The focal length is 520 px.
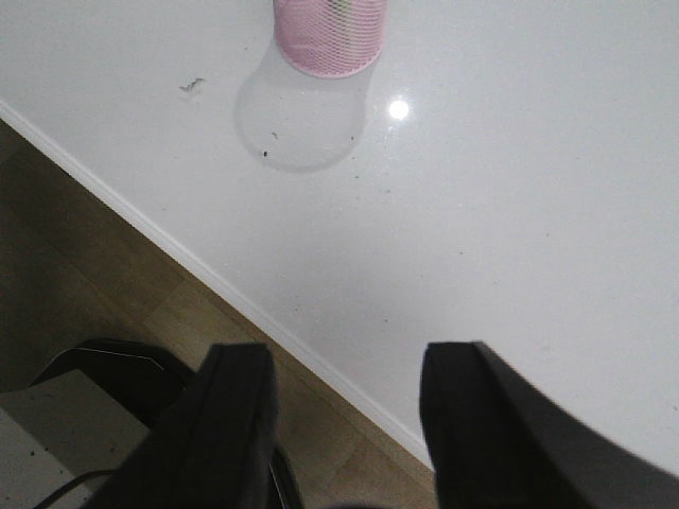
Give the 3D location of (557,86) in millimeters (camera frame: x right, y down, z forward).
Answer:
(164, -115, 389)

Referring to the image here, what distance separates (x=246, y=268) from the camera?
33.7 cm

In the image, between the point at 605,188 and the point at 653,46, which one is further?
the point at 653,46

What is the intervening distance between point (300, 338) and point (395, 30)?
243 millimetres

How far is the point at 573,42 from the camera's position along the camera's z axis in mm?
402

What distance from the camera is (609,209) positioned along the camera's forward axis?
0.360 meters

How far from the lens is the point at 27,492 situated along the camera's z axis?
658 mm

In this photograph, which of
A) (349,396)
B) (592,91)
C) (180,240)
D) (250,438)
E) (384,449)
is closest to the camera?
(250,438)

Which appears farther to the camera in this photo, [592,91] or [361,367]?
[592,91]

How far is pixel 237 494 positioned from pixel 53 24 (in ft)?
1.373

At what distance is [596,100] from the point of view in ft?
1.270

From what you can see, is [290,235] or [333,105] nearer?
[290,235]

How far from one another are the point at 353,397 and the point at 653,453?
0.180m

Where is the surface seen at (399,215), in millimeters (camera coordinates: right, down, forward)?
(43, -18, 352)

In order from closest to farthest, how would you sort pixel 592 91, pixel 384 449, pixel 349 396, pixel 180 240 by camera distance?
pixel 349 396 → pixel 180 240 → pixel 592 91 → pixel 384 449

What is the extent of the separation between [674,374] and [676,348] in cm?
1.7

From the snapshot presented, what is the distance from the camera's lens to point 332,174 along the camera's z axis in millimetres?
360

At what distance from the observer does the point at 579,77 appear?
392 millimetres

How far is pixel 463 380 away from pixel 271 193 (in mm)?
271

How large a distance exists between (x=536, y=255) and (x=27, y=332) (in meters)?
1.115

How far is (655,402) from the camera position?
321mm

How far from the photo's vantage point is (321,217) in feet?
1.148

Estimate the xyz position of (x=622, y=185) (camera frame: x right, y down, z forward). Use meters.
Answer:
(0.199, -0.040, 0.366)
